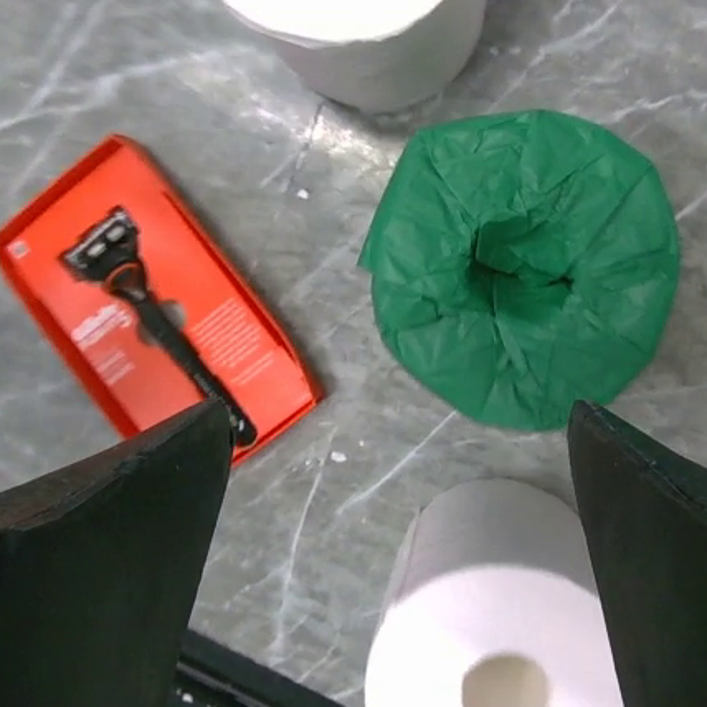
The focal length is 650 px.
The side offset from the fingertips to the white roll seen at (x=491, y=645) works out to 33 mm right.
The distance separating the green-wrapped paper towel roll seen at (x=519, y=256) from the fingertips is 108 mm.
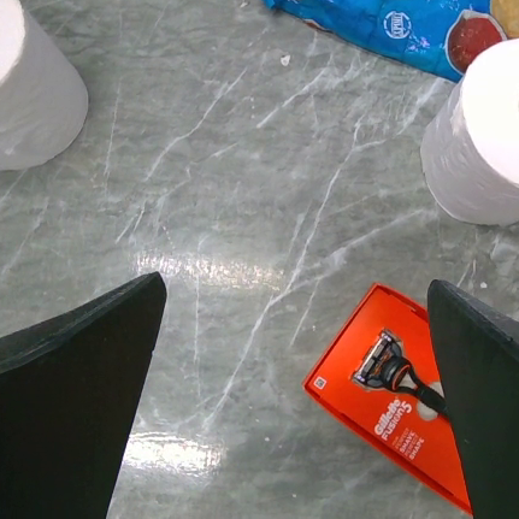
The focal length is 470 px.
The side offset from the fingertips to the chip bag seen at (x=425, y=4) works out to 98 mm right.
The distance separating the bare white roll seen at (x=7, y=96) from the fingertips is 270 mm.
